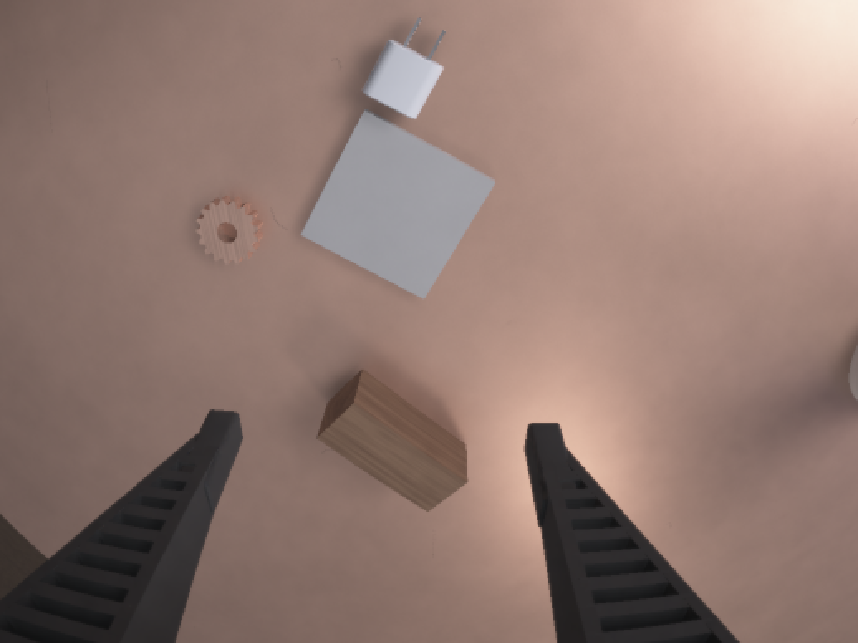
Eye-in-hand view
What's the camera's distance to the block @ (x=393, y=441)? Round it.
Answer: I'd estimate 0.32 meters.
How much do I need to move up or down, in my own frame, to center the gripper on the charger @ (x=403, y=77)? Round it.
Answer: That's 0.07 meters up, gripper frame.
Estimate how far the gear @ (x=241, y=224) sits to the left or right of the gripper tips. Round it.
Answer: That's 0.09 meters left.
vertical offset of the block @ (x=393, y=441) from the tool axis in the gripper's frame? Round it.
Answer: Go 0.12 meters down.
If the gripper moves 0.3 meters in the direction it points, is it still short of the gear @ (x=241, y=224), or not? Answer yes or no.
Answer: no
